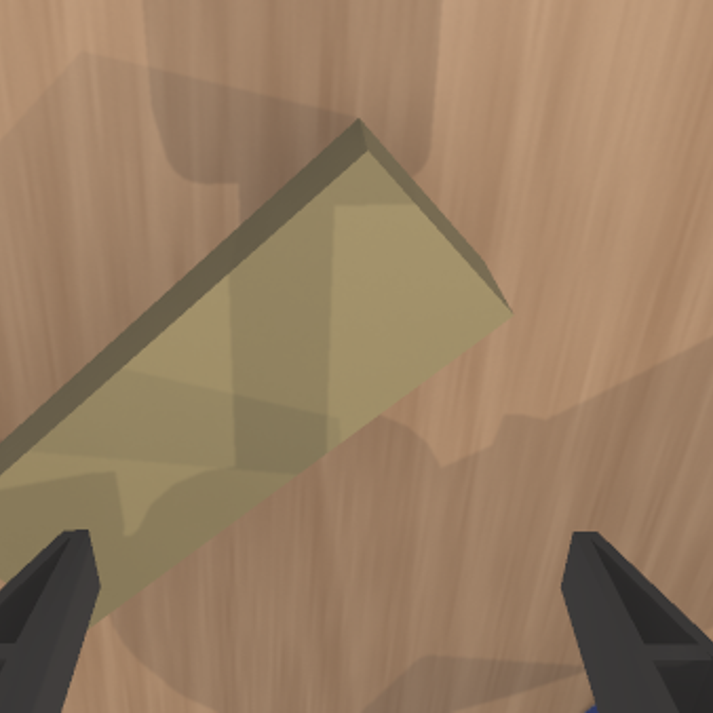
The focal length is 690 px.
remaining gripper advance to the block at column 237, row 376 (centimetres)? 1.8 cm
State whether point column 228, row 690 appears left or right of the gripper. left
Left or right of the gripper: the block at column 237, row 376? left
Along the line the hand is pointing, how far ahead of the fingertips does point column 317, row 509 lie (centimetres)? 3.9 cm
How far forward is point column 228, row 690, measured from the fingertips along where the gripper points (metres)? 0.038 m
